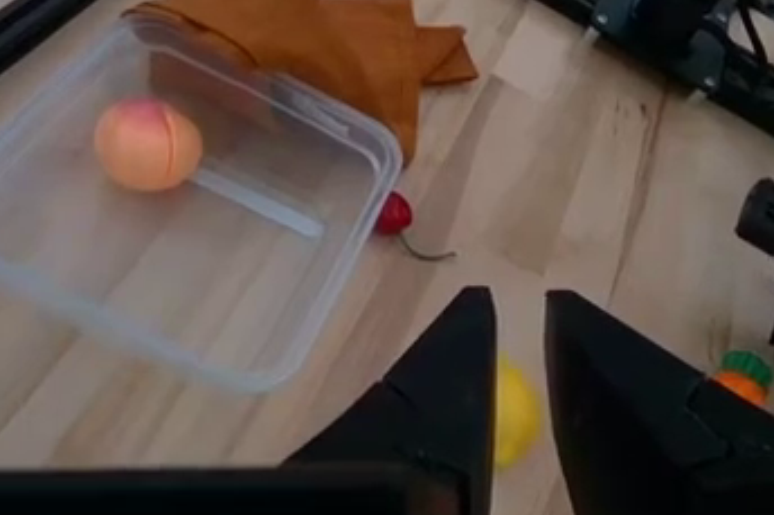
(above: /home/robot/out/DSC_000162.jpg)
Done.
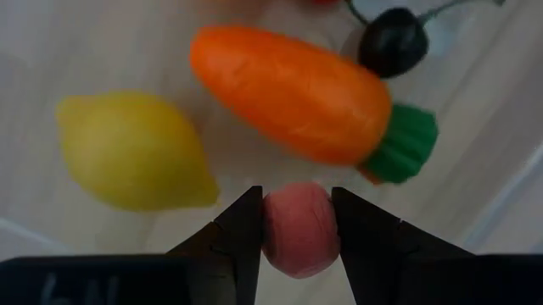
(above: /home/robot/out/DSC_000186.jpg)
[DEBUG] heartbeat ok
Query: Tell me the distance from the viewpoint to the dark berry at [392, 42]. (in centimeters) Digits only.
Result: 9.1
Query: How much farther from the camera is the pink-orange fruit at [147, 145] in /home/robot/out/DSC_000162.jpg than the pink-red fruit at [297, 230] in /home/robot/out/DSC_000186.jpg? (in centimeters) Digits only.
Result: 28.5
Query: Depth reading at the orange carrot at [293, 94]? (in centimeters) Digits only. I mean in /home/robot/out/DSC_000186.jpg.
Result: 7.8
